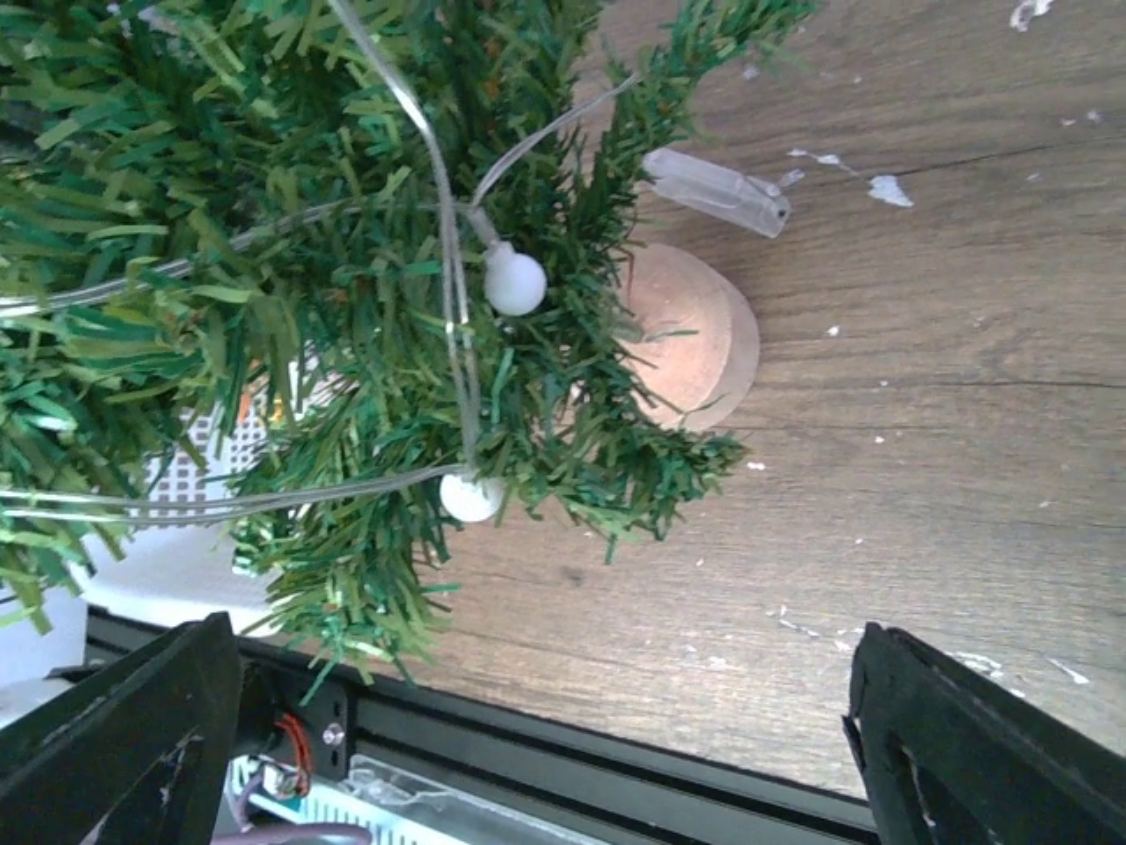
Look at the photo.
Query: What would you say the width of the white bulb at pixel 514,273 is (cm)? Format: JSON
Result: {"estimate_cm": 1.5}
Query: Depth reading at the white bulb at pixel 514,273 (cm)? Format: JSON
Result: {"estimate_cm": 17.2}
